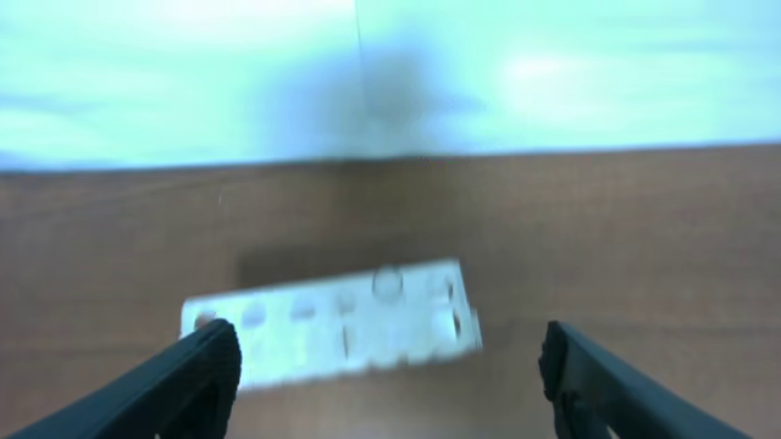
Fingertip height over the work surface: 23.3 centimetres
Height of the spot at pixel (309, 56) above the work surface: 12.8 centimetres
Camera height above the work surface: 33.6 centimetres
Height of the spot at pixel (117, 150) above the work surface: 2.5 centimetres
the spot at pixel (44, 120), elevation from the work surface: 7.3 centimetres
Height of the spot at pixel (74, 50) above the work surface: 14.3 centimetres
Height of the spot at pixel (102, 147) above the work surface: 3.2 centimetres
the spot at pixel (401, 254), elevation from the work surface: 0.0 centimetres
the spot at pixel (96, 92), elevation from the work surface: 10.3 centimetres
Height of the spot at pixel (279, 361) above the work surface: 8.6 centimetres
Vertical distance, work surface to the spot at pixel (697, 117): 4.3 centimetres
